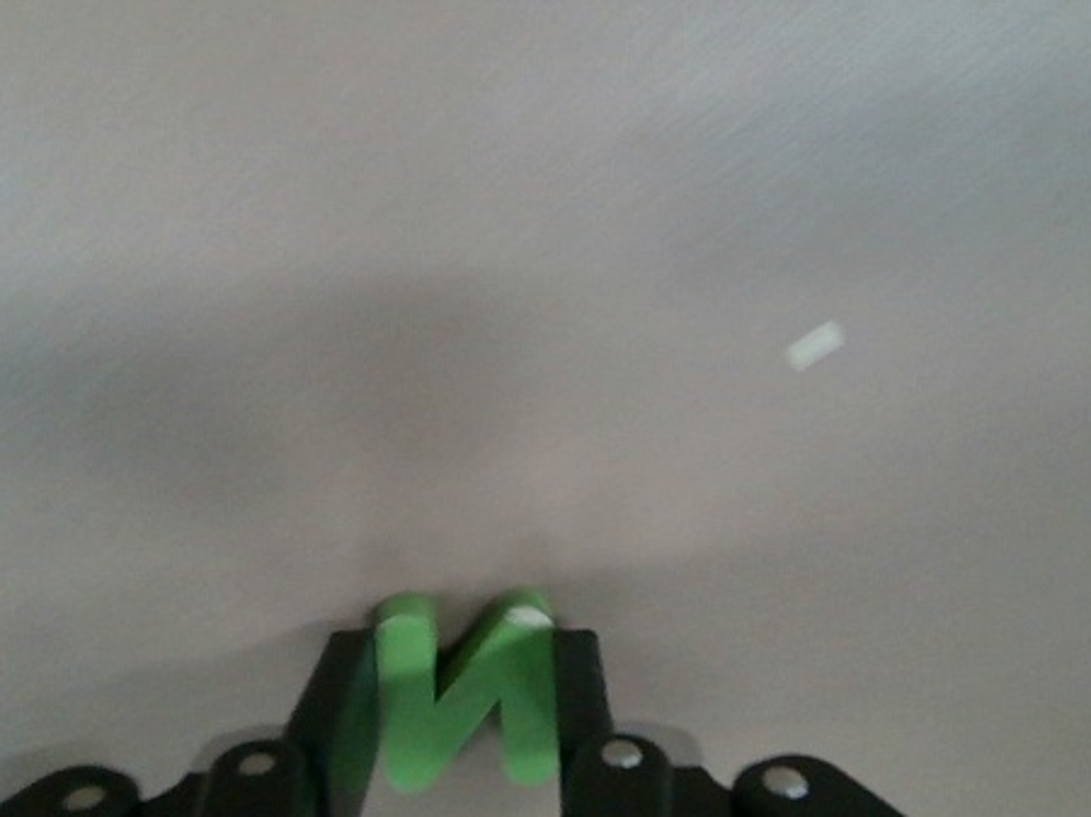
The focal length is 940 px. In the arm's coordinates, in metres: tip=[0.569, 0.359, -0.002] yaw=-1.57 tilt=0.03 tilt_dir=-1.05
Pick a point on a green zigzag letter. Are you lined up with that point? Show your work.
Green zigzag letter: at (500, 672)
Spot straight below the gripper: (462, 679)
Offset right in the image ~ 0.007 m
Offset up in the image ~ 0.005 m
Image right, in the arm's axes = (cos(yaw), sin(yaw)) = (cos(-1.57), sin(-1.57)) = (0.001, -1.000)
Image up, in the arm's axes = (-sin(yaw), cos(yaw)) = (1.000, 0.001)
Move = offset right * image right + offset up * image up = 0.007 * (0.001, -1.000) + 0.005 * (1.000, 0.001) = (0.005, -0.007) m
Target = tip + move = (0.569, 0.359) + (0.005, -0.007) = (0.574, 0.352) m
Length of the move = sqrt(0.005**2 + (-0.007)**2) = 0.009 m
Lined up (within 0.02 m)? 0.009 < 0.02, so yes
